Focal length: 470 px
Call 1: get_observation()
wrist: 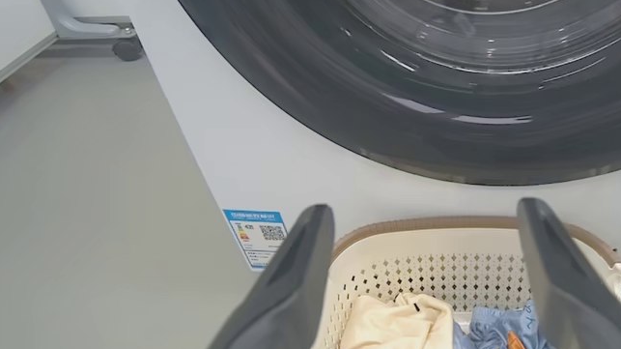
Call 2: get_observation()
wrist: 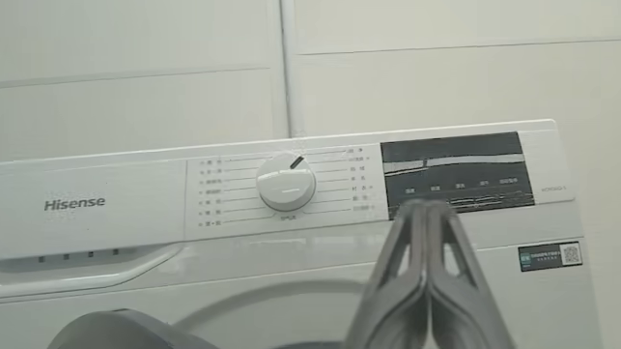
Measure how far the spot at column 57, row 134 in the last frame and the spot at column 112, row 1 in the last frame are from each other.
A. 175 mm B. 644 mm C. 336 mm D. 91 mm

C.

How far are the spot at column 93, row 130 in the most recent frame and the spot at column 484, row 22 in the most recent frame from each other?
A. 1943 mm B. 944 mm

B.

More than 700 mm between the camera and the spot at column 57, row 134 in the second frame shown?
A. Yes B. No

A.

